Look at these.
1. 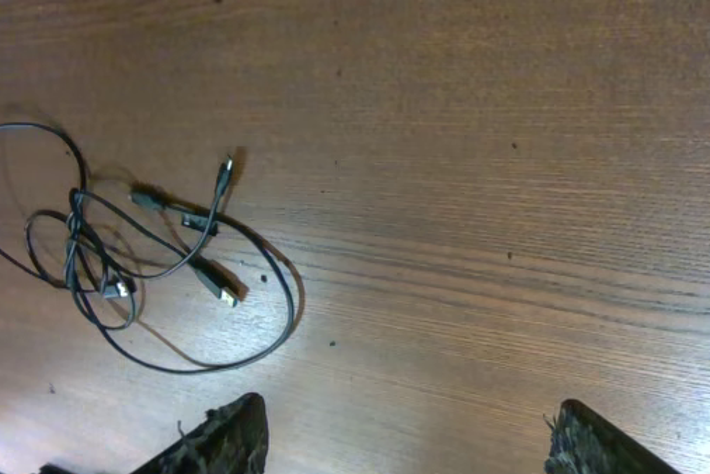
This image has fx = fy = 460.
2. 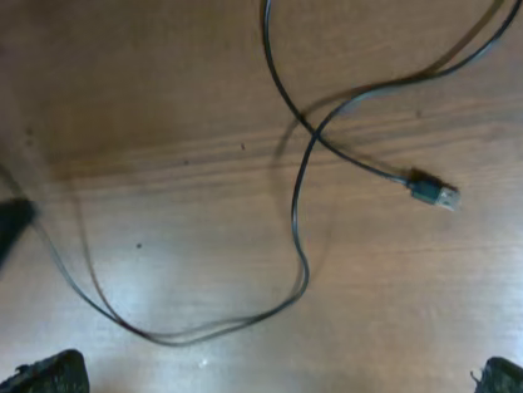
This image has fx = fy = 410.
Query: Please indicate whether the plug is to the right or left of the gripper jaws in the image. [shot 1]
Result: Left
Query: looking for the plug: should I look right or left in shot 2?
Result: Right
